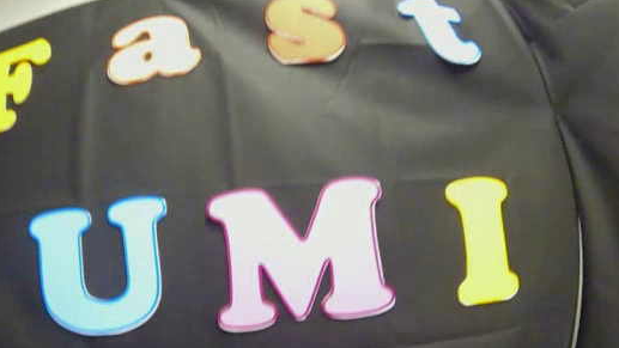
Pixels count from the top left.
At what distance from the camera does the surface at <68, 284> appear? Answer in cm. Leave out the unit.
55.2
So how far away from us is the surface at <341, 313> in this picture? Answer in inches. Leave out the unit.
22.6
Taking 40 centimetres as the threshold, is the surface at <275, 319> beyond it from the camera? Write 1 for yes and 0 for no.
1
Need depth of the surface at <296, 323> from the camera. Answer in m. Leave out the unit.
0.563
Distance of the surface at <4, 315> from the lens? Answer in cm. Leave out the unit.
50.9
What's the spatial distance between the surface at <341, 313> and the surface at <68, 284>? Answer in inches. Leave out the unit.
18.4
